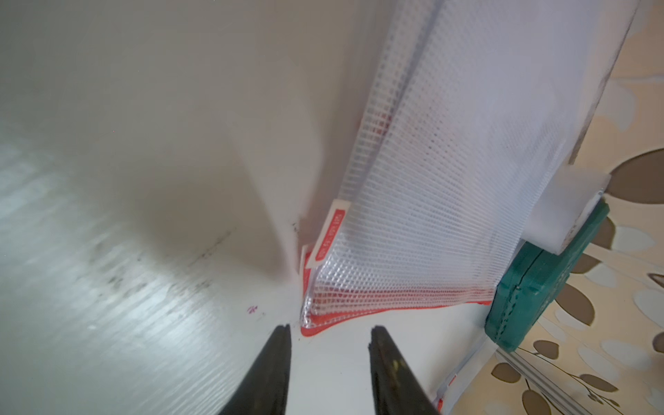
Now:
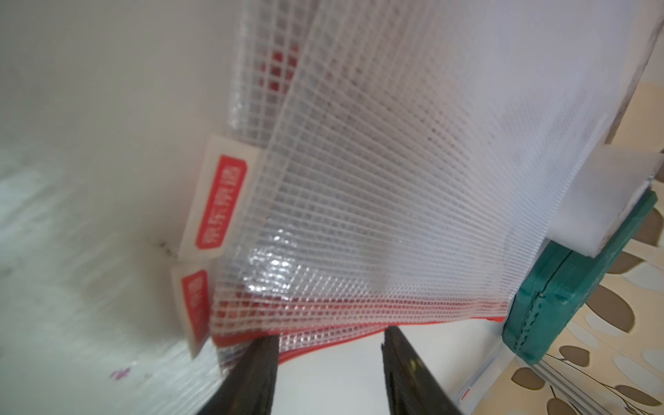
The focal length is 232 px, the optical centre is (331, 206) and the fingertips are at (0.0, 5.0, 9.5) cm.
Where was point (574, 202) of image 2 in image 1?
[543, 210]
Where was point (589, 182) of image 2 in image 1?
[554, 194]
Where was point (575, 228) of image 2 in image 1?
[544, 230]
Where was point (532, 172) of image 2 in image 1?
[510, 185]
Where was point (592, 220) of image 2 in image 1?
[556, 223]
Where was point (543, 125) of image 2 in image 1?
[519, 148]
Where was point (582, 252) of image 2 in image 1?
[550, 250]
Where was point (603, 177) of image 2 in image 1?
[565, 190]
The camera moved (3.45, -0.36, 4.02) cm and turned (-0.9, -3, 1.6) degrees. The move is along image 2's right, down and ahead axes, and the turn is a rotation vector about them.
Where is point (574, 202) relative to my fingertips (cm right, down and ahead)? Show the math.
Match in image 1: (543, 210)
Lens distortion: small
With the camera's turn undone = (543, 210) rotated by (0.9, 3, -1.6) degrees = (566, 200)
Disparity in x = 566 - 574 = -8 px, too small to triangulate
Depth ≈ 20.5 cm
Right of the camera = (x - centre x) · depth / focal length = (574 - 331) · 20.5 / 232 = 21.5 cm
Down from the camera = (y - centre y) · depth / focal length = (202 - 206) · 20.5 / 232 = -0.4 cm
From the fingertips = (right, down, depth) - fingertips = (21.5, -0.4, 20.5) - (0.0, 5.0, 9.5) = (21.5, -5.4, 11.0) cm
Between the fingers? no
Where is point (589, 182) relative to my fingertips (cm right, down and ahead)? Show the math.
Match in image 1: (554, 194)
Lens distortion: small, but non-square pixels can throw off triangulation
Depth ≈ 20.0 cm
Right of the camera ≈ 22.4 cm
Down from the camera ≈ -1.9 cm
From the fingertips = (right, down, depth) - fingertips = (22.4, -1.9, 20.0) - (0.0, 5.0, 9.5) = (22.4, -6.9, 10.5) cm
Between the fingers? no
